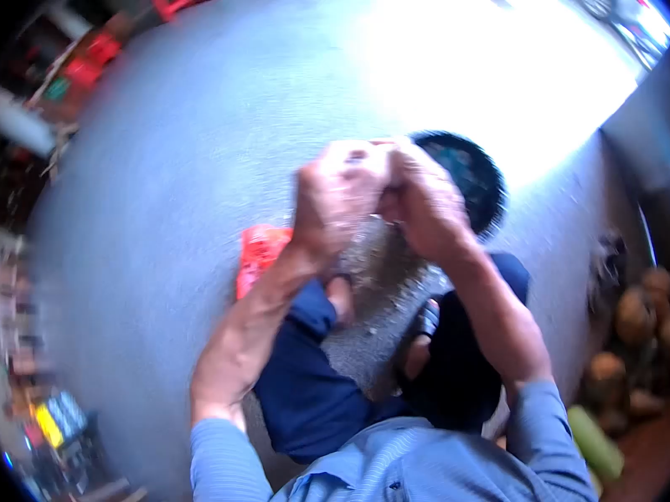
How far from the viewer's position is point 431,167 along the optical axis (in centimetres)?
24.0

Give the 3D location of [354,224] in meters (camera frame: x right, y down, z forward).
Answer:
(0.016, -0.022, 0.218)

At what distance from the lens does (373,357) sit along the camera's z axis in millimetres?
703

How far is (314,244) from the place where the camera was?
0.717 feet

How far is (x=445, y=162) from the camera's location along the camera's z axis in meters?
0.593

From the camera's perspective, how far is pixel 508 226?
2.239 feet

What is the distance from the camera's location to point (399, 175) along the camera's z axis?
0.731 feet

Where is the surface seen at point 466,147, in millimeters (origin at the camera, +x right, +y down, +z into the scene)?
(298, -240, 504)

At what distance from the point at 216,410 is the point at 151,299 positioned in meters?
0.956

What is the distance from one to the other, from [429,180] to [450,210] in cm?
3.4

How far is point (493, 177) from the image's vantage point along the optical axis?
0.479m

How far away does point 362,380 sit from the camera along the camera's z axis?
2.255ft

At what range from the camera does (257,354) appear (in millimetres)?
250

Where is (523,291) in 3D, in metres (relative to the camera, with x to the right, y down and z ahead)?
(0.293, 0.063, 0.322)

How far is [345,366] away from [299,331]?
0.429m

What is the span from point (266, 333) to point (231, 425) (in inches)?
4.66
